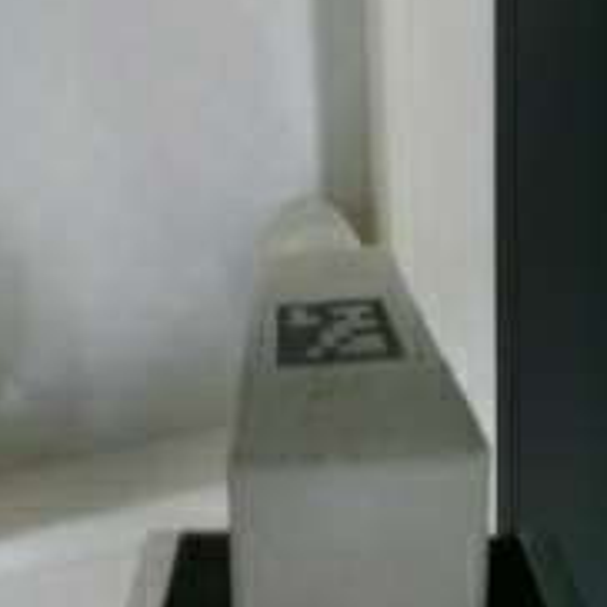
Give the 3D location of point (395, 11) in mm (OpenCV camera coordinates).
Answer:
(22, -39, 125)

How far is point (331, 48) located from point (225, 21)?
30mm

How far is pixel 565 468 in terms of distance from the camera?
0.177m

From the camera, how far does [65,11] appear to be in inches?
5.66

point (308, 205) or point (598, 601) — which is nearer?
point (308, 205)

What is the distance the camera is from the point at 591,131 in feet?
0.529

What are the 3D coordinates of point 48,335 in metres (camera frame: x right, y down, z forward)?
(-0.074, 0.005, 0.155)

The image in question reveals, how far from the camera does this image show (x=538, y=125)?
16.0 centimetres

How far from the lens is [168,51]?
0.147 metres

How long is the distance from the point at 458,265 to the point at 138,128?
0.297ft

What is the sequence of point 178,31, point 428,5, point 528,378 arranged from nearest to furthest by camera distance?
point 428,5 < point 178,31 < point 528,378

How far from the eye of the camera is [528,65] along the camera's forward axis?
0.157m

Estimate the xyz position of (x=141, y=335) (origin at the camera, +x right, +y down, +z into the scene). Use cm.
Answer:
(-4.8, 0.5, 15.7)

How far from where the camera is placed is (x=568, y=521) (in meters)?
0.180

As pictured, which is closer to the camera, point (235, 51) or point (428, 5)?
point (428, 5)

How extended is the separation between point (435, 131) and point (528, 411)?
7.3 cm

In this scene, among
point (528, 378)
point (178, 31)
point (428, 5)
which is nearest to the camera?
point (428, 5)

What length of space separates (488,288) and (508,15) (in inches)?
1.97

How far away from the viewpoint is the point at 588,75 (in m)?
0.159

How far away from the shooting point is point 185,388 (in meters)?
0.160

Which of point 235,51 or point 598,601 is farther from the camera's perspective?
point 598,601

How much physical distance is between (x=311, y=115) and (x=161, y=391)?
0.065 meters
